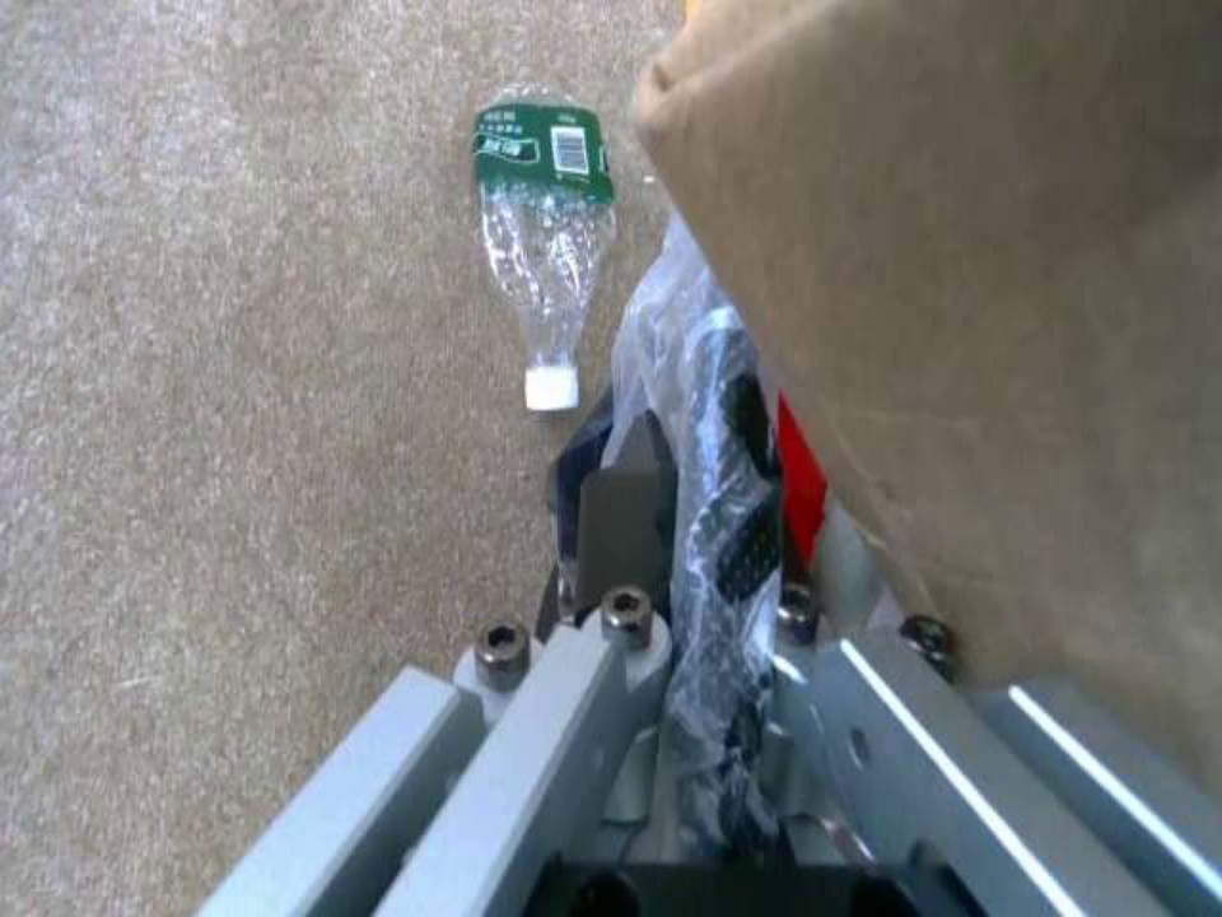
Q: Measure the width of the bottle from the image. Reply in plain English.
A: Just about 76 mm.
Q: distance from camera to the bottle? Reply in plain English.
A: It's 382 mm away.
